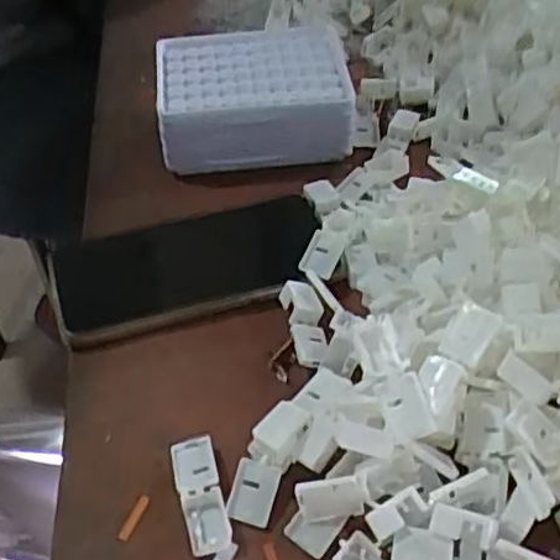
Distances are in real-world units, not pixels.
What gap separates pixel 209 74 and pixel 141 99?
0.323 feet

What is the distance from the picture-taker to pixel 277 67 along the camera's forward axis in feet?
1.73

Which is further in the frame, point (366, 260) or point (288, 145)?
point (288, 145)

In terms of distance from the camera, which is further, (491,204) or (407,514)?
(491,204)

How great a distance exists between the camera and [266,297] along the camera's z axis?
42.6 cm

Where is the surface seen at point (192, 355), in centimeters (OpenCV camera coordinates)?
(-4.9, 4.2, 40.4)

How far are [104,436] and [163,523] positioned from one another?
60 mm

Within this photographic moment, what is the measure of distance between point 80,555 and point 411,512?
5.65 inches

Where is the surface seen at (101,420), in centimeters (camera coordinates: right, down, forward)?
(-9.1, 7.2, 37.1)

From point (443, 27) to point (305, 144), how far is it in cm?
22.2

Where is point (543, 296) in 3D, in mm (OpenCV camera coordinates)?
(130, 8, 365)

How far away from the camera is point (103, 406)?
37.9 centimetres

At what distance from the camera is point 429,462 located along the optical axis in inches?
12.56

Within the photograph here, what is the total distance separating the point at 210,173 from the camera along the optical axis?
0.53m

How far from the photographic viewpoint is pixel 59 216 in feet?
2.82

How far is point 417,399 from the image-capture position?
0.32 m

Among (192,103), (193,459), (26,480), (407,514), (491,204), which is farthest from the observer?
(26,480)

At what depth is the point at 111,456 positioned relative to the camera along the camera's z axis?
354 millimetres

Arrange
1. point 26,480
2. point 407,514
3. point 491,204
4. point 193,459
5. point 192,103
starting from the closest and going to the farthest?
1. point 407,514
2. point 193,459
3. point 491,204
4. point 192,103
5. point 26,480

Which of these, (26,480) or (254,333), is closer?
(254,333)

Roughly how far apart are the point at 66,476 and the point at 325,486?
125 millimetres

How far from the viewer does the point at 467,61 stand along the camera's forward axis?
1.903 ft

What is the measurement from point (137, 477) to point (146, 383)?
0.06 metres
